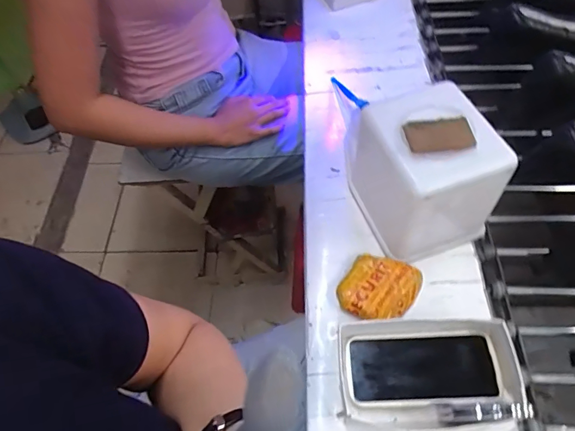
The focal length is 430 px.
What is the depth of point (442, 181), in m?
0.49
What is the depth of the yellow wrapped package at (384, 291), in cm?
55.6
